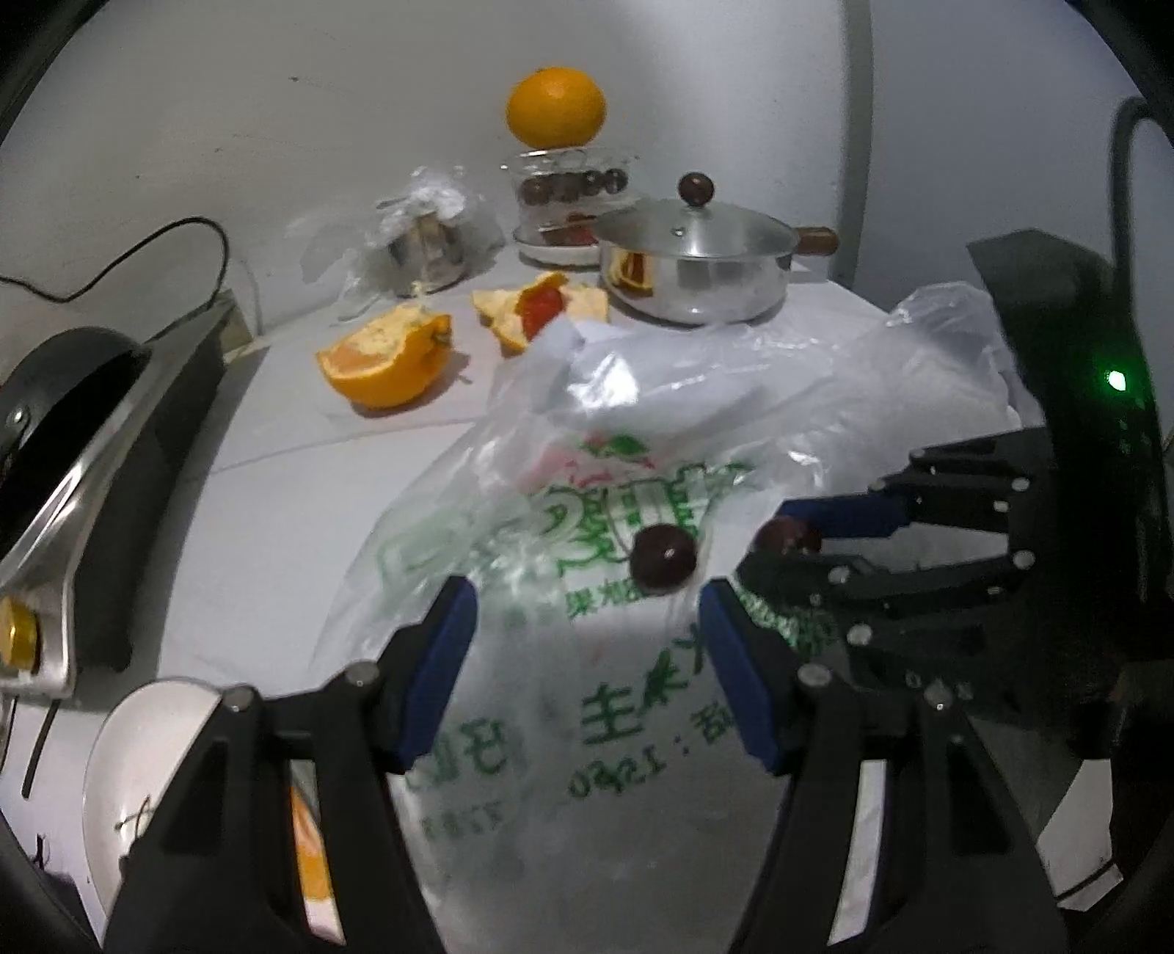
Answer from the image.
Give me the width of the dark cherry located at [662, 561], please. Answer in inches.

About 1.0 inches.

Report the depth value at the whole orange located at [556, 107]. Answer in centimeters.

About 30.0 centimeters.

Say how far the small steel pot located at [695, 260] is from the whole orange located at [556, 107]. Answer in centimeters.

About 20.7 centimeters.

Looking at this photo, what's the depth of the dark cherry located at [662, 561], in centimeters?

About 16.4 centimeters.

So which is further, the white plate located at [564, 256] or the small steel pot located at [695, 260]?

The white plate.

